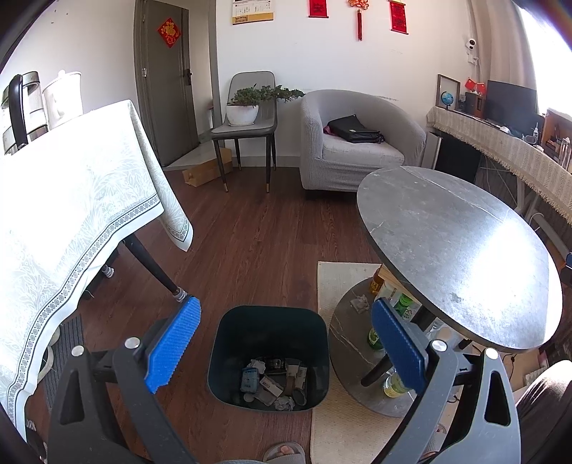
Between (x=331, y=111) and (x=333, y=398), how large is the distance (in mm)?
1581

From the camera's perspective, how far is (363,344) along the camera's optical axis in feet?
1.666

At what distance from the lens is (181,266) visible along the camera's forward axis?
931 millimetres

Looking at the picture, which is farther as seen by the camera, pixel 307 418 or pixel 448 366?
pixel 307 418

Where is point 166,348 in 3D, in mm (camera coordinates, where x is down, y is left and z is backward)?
(46, 49, -72)

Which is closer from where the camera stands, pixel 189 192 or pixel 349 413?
pixel 349 413

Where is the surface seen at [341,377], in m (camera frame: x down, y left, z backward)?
(0.348, -0.141, -0.446)

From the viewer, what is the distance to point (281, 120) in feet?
5.039

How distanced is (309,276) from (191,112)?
254.9 cm

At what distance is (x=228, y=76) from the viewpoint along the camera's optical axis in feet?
4.424

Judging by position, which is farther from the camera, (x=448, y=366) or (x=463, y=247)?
(x=463, y=247)

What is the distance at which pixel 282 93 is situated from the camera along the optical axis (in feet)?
4.090

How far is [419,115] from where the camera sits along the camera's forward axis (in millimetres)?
1336

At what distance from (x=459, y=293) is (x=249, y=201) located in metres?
1.286

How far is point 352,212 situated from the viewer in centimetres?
123.5

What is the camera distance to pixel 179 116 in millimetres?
2072

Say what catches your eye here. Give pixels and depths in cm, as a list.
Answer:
- wooden floor (250, 242): 105.2 cm
- green bottles (406, 307): 39.3 cm
- pale rug (340, 286): 83.0 cm
- crumpled tissue (360, 303): 61.1 cm
- dark plastic bin (268, 357): 59.3 cm

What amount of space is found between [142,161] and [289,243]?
2.483 feet
